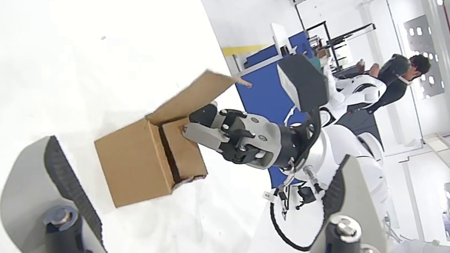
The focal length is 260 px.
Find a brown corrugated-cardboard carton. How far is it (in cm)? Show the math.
Location: (147, 158)
Endpoints: (154, 110), (196, 178)
Apparent size = √((196 − 154)² + (178 − 110)²) = 80 px
Actual size ≈ 8.9 cm
Distance from the camera = focal length × actual size / apparent size = 260 × 8.9 / 80 = 28.9 cm
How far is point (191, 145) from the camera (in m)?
0.307
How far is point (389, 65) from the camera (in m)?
2.131
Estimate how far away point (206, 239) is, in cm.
42.5
